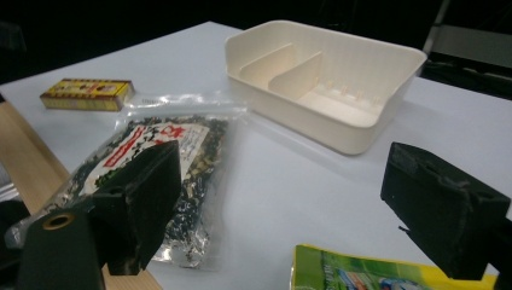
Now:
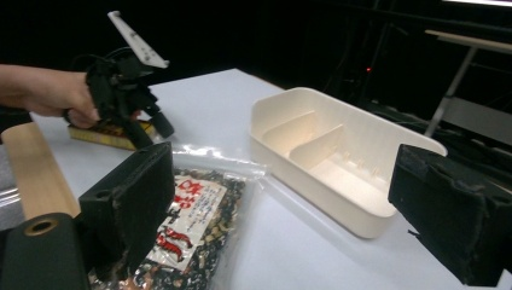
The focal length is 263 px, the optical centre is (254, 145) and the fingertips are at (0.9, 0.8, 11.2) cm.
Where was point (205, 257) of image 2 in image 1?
[193, 188]
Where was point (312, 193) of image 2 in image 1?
[295, 121]
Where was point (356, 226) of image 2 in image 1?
[344, 145]
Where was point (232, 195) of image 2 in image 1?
[215, 133]
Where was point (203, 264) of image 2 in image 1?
[191, 194]
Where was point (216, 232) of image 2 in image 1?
[202, 166]
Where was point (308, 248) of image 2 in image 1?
[297, 171]
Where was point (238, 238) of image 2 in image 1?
[225, 169]
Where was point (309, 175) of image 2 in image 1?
[291, 102]
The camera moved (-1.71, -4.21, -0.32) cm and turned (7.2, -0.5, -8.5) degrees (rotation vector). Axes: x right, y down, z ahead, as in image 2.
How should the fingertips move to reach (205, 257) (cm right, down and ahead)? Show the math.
In image 1: (193, 188)
Lens distortion: small
Without the rotation = (193, 188) rotated by (-7.2, 0.5, 8.5) degrees = (185, 213)
Shift in y = 213 - 257 = -44 px
Pixels from centre = 213 - 145 = 68 px
Depth = (focal length * move down - pixels from centre * move ahead) / shift = (263 * (-4.21) - 68 * (-0.32)) / (-44) = (-1107.23 - (-21.76)) / (-44) = -1085.47 / (-44) = 24.7 cm
Right of the camera ~ -4.7 cm
Down from the camera ~ 10.7 cm
Offset = (right, down, depth) - fingertips = (-4.7, 10.7, 24.7) - (0.9, 0.8, 11.2) = (-5.6, 9.9, 13.5) cm
Between the fingers? no
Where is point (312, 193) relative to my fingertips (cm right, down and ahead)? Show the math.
In image 1: (295, 121)
Lens distortion: small
Without the rotation = (295, 121) rotated by (-7.2, 0.5, 8.5) degrees = (298, 160)
Shift in y = 160 - 193 = -33 px
Pixels from centre = 160 - 145 = 15 px
Depth = (focal length * move down - pixels from centre * move ahead) / shift = (263 * (-4.21) - 15 * (-0.32)) / (-33) = (-1107.23 - (-4.8)) / (-33) = -1102.43 / (-33) = 33.4 cm
Right of the camera = (x - centre x) * depth / focal length = (312 - 254) * 33.4 / 263 = 7.4 cm
Down from the camera = (y - centre y) * depth / focal length = (193 - 145) * 33.4 / 263 = 6.1 cm
Offset = (right, down, depth) - fingertips = (7.4, 6.1, 33.4) - (0.9, 0.8, 11.2) = (6.5, 5.3, 22.2) cm
Between the fingers? no
